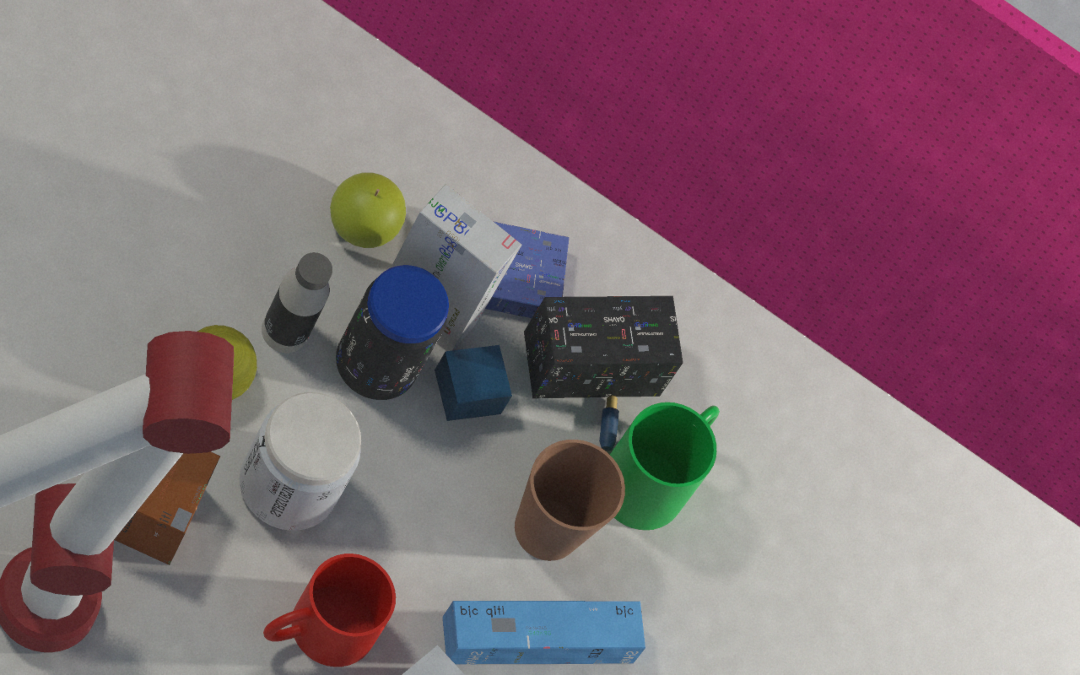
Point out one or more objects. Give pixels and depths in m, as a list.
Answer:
- plug (609, 424): 3.899 m
- box (543, 632): 3.771 m

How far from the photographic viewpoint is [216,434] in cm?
328.6

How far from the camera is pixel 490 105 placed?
4.339 meters

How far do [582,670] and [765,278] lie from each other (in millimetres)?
631

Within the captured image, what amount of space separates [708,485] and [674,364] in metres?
0.121

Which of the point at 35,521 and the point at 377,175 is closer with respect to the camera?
the point at 35,521

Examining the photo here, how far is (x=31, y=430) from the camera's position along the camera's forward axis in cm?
330.7

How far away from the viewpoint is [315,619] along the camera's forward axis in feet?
12.115

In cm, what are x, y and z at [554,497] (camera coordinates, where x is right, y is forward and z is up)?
(1.3, 386.1, -14.1)

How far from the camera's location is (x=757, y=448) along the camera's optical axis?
155.26 inches

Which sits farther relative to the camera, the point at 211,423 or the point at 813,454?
the point at 813,454

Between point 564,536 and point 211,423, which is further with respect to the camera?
point 564,536

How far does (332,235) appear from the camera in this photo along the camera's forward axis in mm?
3923

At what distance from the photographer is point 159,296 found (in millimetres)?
3856

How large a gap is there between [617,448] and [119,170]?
50.9 centimetres

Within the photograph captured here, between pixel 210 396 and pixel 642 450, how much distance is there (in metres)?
0.721

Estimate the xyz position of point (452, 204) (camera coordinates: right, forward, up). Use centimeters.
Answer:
(-7.5, 376.9, 11.4)

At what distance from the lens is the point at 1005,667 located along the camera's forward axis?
391.6 centimetres
